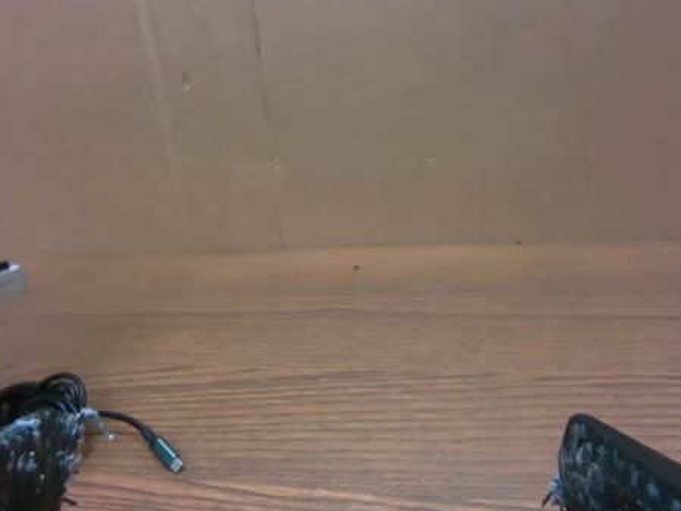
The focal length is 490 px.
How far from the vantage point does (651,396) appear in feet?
1.162

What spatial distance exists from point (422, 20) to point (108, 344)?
47.0cm

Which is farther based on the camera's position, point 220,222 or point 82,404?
point 220,222

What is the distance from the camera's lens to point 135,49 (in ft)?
1.908

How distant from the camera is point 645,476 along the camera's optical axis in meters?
0.073

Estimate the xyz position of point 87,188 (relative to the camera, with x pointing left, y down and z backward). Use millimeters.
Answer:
(350, -92, -666)

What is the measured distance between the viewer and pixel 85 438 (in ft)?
1.193

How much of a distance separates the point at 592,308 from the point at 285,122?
1.274 feet

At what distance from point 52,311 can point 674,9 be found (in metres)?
0.736

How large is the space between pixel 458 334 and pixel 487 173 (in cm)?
22.6

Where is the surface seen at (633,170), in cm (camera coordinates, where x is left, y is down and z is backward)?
(-32.7, -9.5, -55.9)

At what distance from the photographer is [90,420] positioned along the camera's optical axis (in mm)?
383

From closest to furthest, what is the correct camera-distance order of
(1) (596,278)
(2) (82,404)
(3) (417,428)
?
(3) (417,428), (2) (82,404), (1) (596,278)

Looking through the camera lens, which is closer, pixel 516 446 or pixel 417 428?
pixel 516 446

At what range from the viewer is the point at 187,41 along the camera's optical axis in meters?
0.570

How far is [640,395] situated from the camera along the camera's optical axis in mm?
357

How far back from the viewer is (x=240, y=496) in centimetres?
30.7

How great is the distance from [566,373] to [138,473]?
1.060 feet

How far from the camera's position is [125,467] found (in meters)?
0.336

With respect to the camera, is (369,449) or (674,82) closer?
(369,449)

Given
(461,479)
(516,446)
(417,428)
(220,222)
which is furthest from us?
(220,222)

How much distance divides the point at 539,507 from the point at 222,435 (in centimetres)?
21.3

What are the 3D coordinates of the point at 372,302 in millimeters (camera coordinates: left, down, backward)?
(-33, 49, -514)
